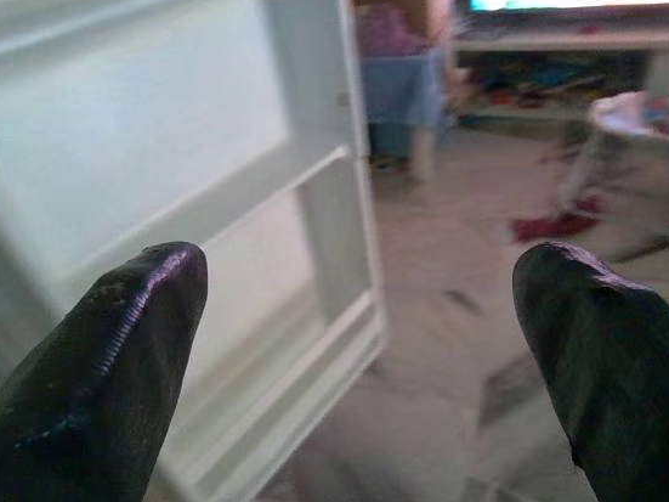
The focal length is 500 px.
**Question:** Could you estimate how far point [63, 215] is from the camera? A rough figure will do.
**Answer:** 15 inches

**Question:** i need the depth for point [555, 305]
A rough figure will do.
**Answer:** 3 inches

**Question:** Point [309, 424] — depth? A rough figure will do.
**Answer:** 26 inches

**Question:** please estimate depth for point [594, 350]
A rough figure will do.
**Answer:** 3 inches

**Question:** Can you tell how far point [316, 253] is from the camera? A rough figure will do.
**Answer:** 27 inches

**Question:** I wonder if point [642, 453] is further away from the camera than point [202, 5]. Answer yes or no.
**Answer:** no

